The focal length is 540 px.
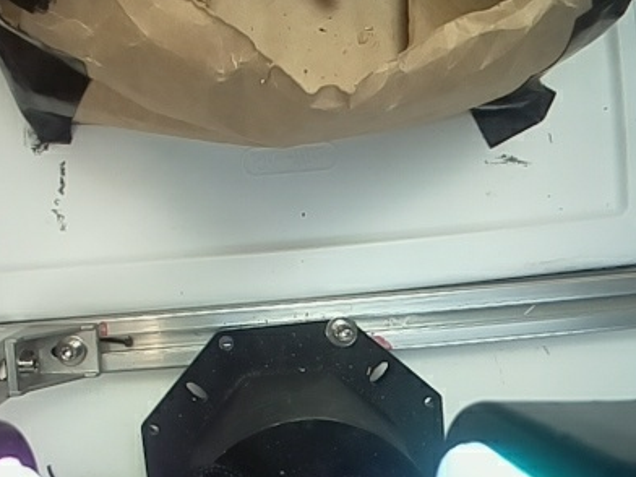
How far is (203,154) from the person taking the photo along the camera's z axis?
0.952ft

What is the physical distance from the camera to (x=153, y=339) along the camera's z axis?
0.939 ft

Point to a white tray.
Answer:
[268, 226]

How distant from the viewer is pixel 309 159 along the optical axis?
297mm

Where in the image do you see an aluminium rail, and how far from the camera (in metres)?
(416,323), 0.307 metres

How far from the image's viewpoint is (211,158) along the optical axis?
291 mm

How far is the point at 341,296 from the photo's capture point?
11.87 inches
